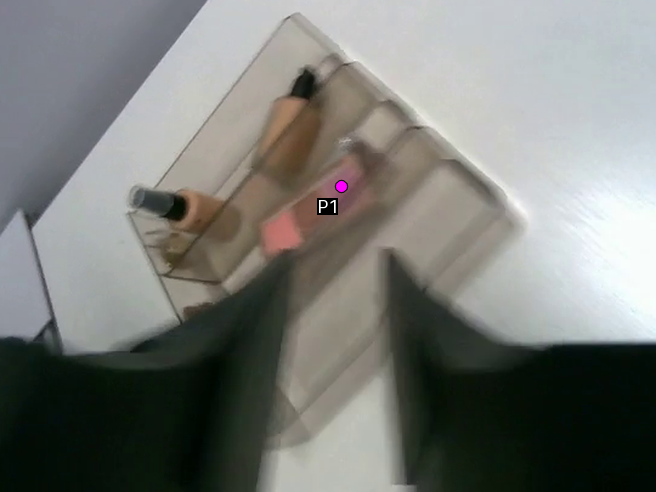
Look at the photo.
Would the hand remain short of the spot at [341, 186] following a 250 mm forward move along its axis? No
